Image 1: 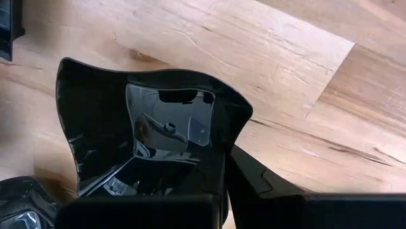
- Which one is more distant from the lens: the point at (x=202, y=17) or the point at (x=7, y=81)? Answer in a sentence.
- Of the point at (x=202, y=17) and the point at (x=7, y=81), the more remote from the camera is the point at (x=7, y=81).
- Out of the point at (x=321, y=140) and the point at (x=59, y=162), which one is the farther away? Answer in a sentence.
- Seen from the camera, of the point at (x=321, y=140) and the point at (x=59, y=162) the further one is the point at (x=59, y=162).
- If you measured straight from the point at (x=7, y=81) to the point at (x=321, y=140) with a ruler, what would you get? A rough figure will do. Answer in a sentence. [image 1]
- distance from the point at (x=7, y=81) to the point at (x=321, y=140) is roughly 20 cm
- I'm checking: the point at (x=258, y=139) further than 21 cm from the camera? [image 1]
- no
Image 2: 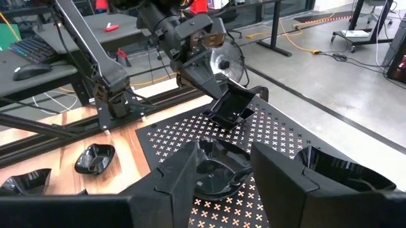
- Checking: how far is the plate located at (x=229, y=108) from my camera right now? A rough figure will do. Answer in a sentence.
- Along the camera's viewing axis, the plate located at (x=229, y=108) is 33 cm out.
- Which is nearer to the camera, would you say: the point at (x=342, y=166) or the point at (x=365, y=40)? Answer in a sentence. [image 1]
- Of the point at (x=342, y=166) and the point at (x=365, y=40), the shallower in depth is the point at (x=365, y=40).
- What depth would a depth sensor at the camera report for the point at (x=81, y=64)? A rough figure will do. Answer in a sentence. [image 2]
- Relative to the camera, the point at (x=81, y=64) sits at a depth of 83 cm.
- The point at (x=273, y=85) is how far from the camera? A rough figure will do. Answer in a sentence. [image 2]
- From where the picture was taken, the point at (x=273, y=85) is about 245 cm away.
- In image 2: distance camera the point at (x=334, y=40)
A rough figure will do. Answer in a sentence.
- In camera coordinates, the point at (x=334, y=40) has a depth of 348 cm.
